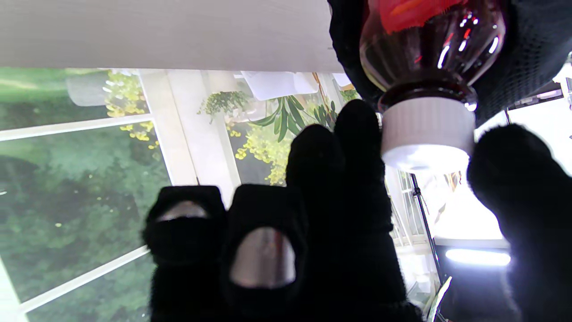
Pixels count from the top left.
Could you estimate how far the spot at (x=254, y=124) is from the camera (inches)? 22.9 in or so.
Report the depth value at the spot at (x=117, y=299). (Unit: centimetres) 35.8 cm, roughly.
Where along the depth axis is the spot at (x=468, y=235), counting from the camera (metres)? That's 2.622 m.
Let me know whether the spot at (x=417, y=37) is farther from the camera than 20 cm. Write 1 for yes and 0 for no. 0
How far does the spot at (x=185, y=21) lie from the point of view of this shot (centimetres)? Somewhere near 31.2 cm.
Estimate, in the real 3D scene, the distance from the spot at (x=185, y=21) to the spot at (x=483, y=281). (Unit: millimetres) roughly 3263 mm
